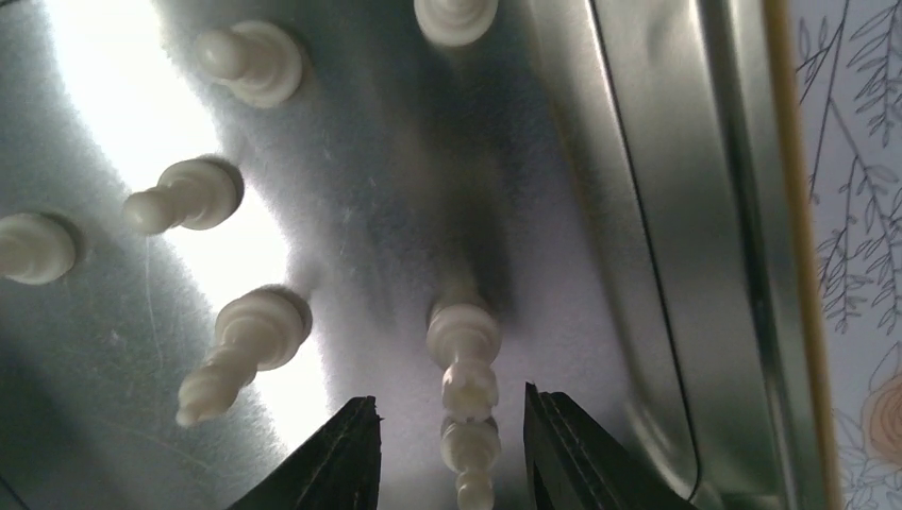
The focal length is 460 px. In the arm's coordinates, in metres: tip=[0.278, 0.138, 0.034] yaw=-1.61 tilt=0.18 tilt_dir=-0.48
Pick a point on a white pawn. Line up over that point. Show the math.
White pawn: at (249, 53)
Spot straight below the gripper: (462, 421)
Gap right in the picture ≈ -0.036 m
Gap up in the picture ≈ 0.072 m
Picture right, in the arm's axes = (cos(yaw), sin(yaw)) = (cos(-1.61), sin(-1.61)) = (-0.039, -0.999)
Picture up, in the arm's axes = (-sin(yaw), cos(yaw)) = (0.999, -0.039)
Move = gap right × picture right + gap up × picture up = -0.036 × (-0.039, -0.999) + 0.072 × (0.999, -0.039) = (0.073, 0.033) m
Target = tip + move = (0.278, 0.138) + (0.073, 0.033) = (0.351, 0.171) m
Length of the move = √(0.073² + 0.033²) = 0.080 m
Lined up already (within 0.02 m)? 0.080 ≥ 0.02, so no
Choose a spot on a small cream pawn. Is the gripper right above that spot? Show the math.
Small cream pawn: at (35, 241)
Spot straight below the gripper: (462, 421)
Gap right in the picture ≈ -0.090 m
Gap up in the picture ≈ 0.036 m
Picture right, in the arm's axes = (cos(yaw), sin(yaw)) = (cos(-1.61), sin(-1.61)) = (-0.039, -0.999)
Picture up, in the arm's axes = (-sin(yaw), cos(yaw)) = (0.999, -0.039)
Move = gap right × picture right + gap up × picture up = -0.090 × (-0.039, -0.999) + 0.036 × (0.999, -0.039) = (0.039, 0.089) m
Target = tip + move = (0.278, 0.138) + (0.039, 0.089) = (0.317, 0.227) m
Length of the move = √(0.039² + 0.089²) = 0.097 m
Lined up (within 0.02 m)? 0.097 ≥ 0.02, so no
